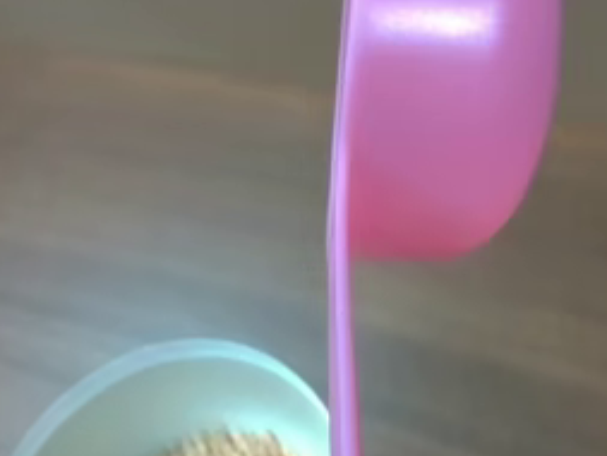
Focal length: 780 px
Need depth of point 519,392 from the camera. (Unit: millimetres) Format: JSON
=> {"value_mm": 400}
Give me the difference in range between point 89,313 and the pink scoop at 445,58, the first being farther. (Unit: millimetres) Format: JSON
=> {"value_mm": 433}
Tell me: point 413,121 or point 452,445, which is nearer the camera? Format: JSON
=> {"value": "point 413,121"}
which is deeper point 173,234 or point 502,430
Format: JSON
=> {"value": "point 173,234"}
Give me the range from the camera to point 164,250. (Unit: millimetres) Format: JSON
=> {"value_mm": 549}
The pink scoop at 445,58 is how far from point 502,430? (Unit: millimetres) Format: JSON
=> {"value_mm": 325}
